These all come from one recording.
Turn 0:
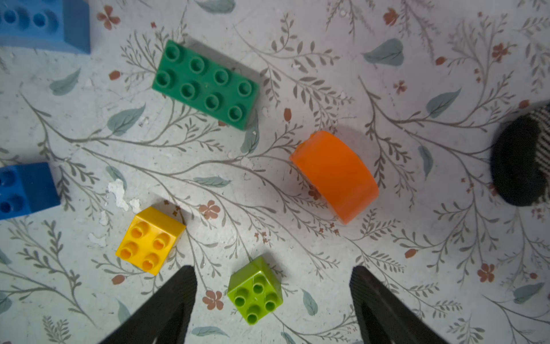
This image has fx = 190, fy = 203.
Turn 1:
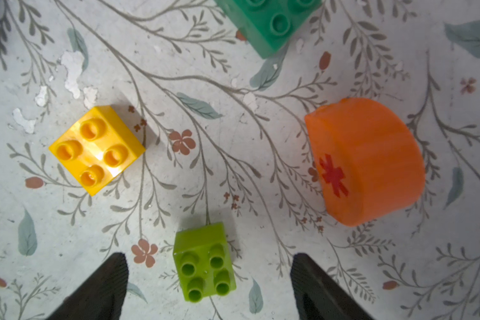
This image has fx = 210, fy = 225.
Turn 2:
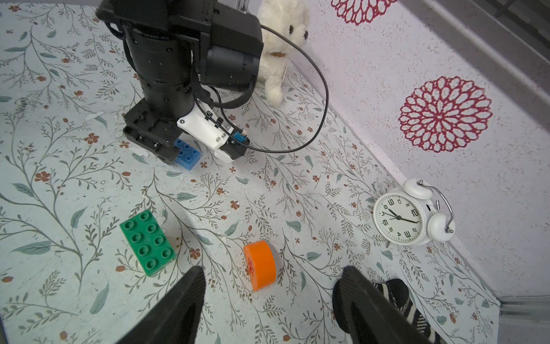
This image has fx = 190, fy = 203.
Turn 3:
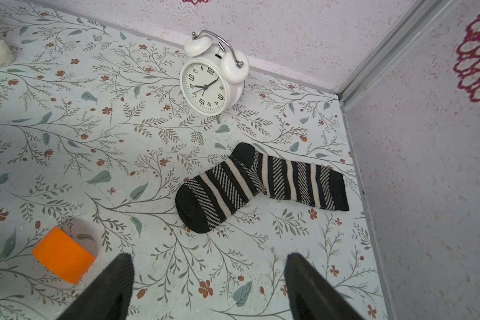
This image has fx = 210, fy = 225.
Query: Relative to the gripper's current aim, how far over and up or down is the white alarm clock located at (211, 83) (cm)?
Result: right by 0.2 cm / up by 1.1 cm
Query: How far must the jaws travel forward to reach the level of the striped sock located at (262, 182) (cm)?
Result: 24.1 cm
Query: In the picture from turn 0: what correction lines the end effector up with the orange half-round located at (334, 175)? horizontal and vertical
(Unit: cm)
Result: right by 3.9 cm / up by 2.9 cm
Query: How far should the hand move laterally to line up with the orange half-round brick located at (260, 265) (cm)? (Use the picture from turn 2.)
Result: left by 2.0 cm
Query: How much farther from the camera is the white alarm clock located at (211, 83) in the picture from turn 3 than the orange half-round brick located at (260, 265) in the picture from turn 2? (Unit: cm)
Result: 8.7 cm
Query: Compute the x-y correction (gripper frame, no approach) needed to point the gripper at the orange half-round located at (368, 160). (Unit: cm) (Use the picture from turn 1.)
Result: right by 7.3 cm / up by 3.8 cm
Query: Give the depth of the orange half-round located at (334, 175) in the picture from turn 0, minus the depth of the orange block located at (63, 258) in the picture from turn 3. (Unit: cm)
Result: -11.3 cm
